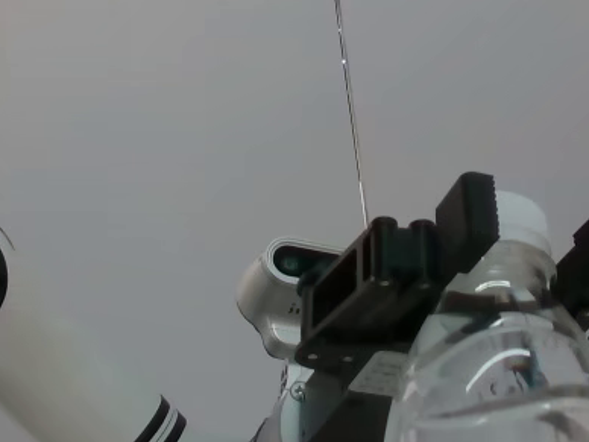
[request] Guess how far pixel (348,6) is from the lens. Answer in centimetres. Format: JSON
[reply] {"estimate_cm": 81.8}
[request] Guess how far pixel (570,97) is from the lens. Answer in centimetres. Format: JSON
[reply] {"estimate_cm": 82.6}
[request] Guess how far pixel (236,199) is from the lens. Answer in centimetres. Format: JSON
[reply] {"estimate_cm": 80.1}
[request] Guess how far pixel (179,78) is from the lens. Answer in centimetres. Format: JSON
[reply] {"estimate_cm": 80.2}
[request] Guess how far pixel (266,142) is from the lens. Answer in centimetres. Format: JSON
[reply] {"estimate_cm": 80.5}
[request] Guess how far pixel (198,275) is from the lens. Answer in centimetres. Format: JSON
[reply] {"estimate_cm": 79.7}
